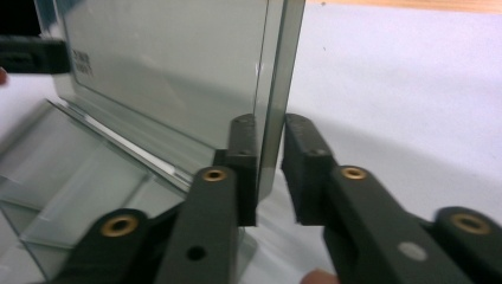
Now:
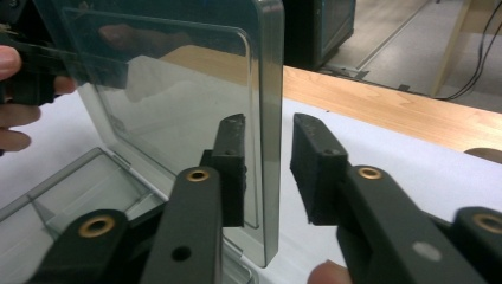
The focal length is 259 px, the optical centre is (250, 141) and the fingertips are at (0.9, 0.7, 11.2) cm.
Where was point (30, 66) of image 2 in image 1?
out of view
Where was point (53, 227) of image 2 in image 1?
[12, 201]
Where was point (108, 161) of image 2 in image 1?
[63, 117]
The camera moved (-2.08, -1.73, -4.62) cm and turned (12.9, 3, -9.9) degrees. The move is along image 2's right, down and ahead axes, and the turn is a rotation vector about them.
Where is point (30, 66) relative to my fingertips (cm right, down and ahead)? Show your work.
Same point in image 1: out of view, so can't triangulate
Estimated depth ≈ 19.7 cm
Right of the camera ≈ -17.0 cm
Down from the camera ≈ -5.8 cm
Offset = (right, down, depth) - fingertips = (-17.0, -5.8, 19.7) - (0.9, 0.7, 11.2) = (-17.9, -6.5, 8.5) cm
Between the fingers? no
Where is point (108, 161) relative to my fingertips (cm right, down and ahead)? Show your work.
Same point in image 1: (63, 117)
Lens distortion: small
With the camera's turn undone = (63, 117) rotated by (-12.9, -3, 9.9) degrees = (46, 141)
Disparity in x = 46 - 108 = -62 px
Pixels from centre = 46 - 250 = -204 px
Depth = (focal length × move right - pixels from centre × move ahead) / disparity = (259 × (-2.08) - (-204) × (-4.62)) / (-62) = (-538.72 - 942.48) / (-62) = -1481.2 / (-62) = 23.9 cm
Right of the camera ≈ -13.3 cm
Down from the camera ≈ 1.8 cm
Offset = (right, down, depth) - fingertips = (-13.3, 1.8, 23.9) - (0.9, 0.7, 11.2) = (-14.2, 1.1, 12.7) cm
Between the fingers? no
